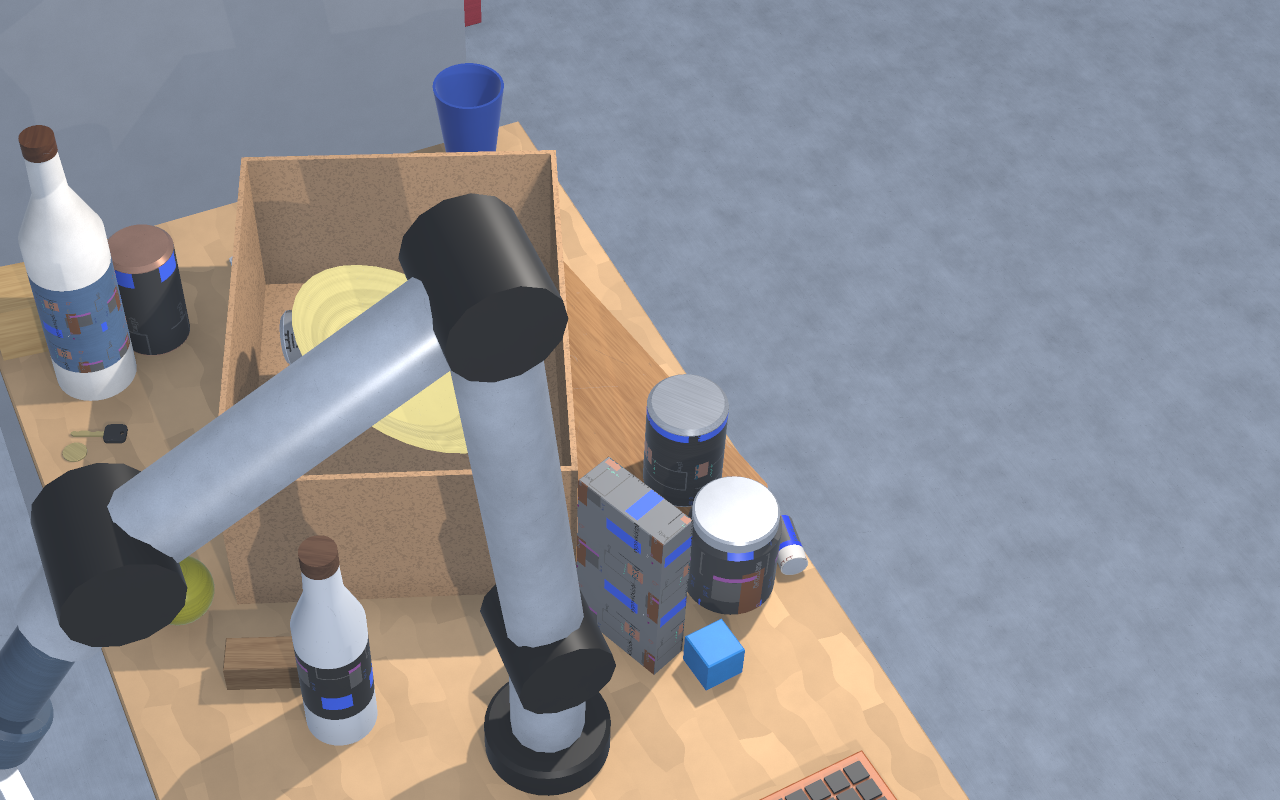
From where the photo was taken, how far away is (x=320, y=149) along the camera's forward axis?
2.318m

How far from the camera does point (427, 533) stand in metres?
1.676

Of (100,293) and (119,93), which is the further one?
(119,93)

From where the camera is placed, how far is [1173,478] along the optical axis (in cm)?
285.1

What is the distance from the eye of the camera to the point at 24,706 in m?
1.295

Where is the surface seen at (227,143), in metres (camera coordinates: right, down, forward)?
(-0.474, -0.295, 2.249)

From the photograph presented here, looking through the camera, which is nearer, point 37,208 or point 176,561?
point 176,561

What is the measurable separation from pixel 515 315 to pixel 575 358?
2.493 feet

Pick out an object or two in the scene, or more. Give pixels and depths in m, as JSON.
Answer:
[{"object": "battery", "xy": [791, 549], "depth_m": 1.761}, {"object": "bottle", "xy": [72, 278], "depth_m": 1.761}]

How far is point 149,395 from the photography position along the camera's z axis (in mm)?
1890

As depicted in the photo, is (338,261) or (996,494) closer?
(338,261)

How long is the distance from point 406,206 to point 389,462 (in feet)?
0.861

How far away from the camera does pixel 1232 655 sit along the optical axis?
264.8 centimetres

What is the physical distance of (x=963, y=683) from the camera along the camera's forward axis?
2603 millimetres

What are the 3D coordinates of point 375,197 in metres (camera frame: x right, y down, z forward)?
(-0.258, -0.198, 1.911)

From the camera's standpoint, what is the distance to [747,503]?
1693 millimetres

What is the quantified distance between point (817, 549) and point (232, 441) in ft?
5.323

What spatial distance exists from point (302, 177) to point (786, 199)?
1.451 m
